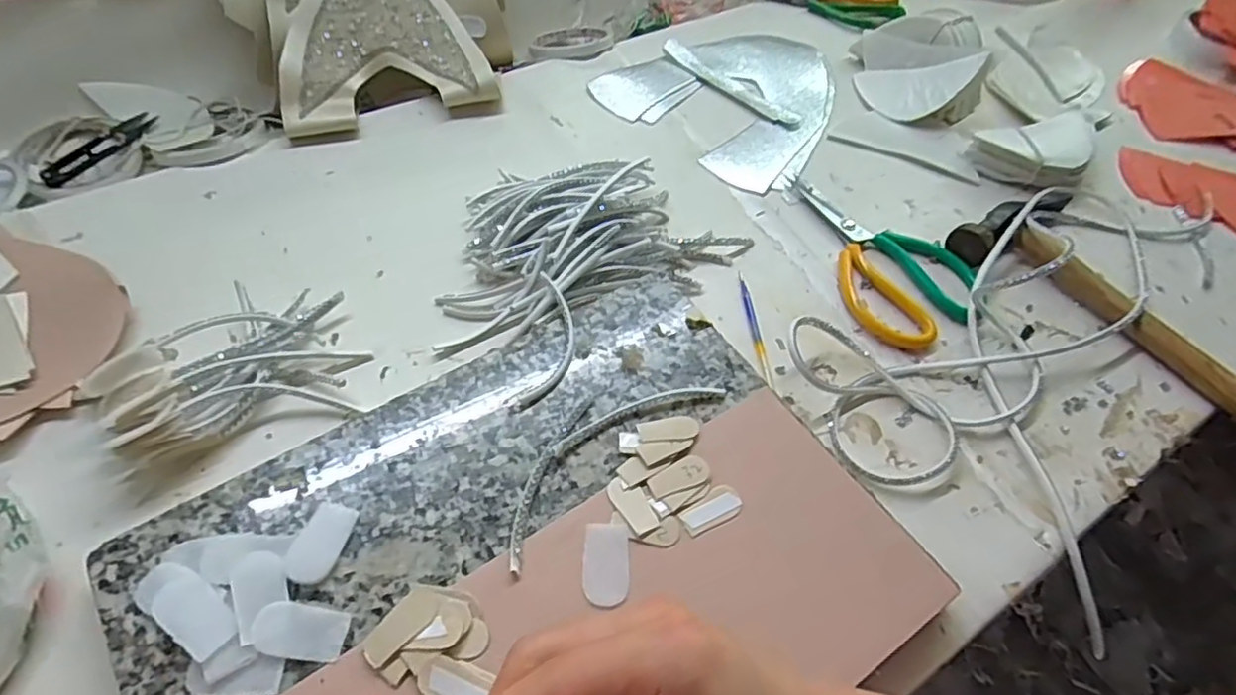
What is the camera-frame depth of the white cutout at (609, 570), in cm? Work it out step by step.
Opposite edges: (606, 523), (606, 608)
Actual size across the view ≈ 4.6 cm
Size in pixels = 608 - 523 = 85 px
Focal length ≈ 650 px
Depth = focal length * actual size / size in pixels = 650 * 4.6 / 85 = 35.2 cm
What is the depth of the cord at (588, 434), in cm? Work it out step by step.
Opposite edges: (509, 572), (720, 387)
Actual size across the view ≈ 16.8 cm
Size in pixels = sqrt((720 - 509)^2 + (572 - 387)^2) = 281 px
Depth = focal length * actual size / size in pixels = 650 * 16.8 / 281 = 38.9 cm
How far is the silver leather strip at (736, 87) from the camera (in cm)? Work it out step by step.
Opposite edges: (663, 45), (796, 127)
Actual size across the view ≈ 15.6 cm
Size in pixels = sqrt((796 - 663)^2 + (127 - 45)^2) = 156 px
Depth = focal length * actual size / size in pixels = 650 * 15.6 / 156 = 65.0 cm
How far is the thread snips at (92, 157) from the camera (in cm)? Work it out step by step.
Opposite edges: (44, 185), (157, 115)
Actual size across the view ≈ 11.1 cm
Size in pixels = sqrt((157 - 44)^2 + (185 - 115)^2) = 133 px
Depth = focal length * actual size / size in pixels = 650 * 11.1 / 133 = 54.2 cm
